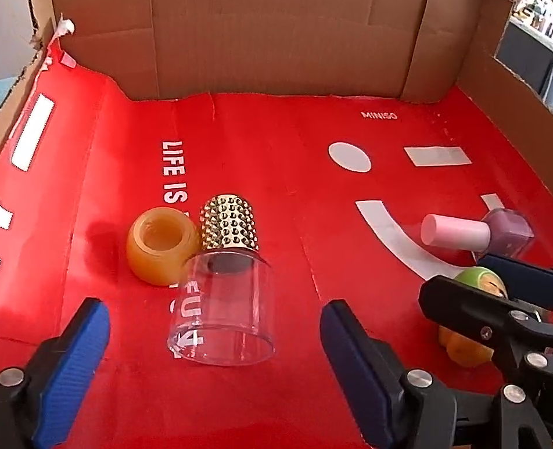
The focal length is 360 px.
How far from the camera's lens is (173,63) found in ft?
0.769

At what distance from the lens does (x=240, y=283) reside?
134mm

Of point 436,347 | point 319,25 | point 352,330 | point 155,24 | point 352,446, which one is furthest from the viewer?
point 319,25

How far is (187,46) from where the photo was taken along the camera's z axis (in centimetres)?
22.8

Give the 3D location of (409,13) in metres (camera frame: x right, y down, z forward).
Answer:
(0.116, -0.167, 0.242)

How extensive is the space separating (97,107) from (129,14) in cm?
6.9

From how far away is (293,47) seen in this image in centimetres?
24.9

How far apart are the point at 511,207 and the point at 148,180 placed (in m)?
0.268

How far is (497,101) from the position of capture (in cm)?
26.3

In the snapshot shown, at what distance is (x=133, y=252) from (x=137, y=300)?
0.021 m

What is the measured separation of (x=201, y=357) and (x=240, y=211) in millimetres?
68

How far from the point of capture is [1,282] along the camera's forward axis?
110 millimetres

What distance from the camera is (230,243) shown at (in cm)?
15.2

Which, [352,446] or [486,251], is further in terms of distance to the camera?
[486,251]

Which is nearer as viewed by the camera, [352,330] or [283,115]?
[352,330]

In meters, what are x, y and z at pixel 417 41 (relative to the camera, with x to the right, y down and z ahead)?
(0.127, -0.152, 0.263)

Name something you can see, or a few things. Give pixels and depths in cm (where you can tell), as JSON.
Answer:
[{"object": "clear plastic cup", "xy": [222, 312]}, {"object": "red liner", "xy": [275, 166], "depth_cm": 22.0}, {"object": "gold studded cap", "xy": [229, 225], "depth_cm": 15.7}, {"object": "orange ring", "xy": [161, 245]}]

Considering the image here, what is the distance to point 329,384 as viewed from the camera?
14.1 centimetres
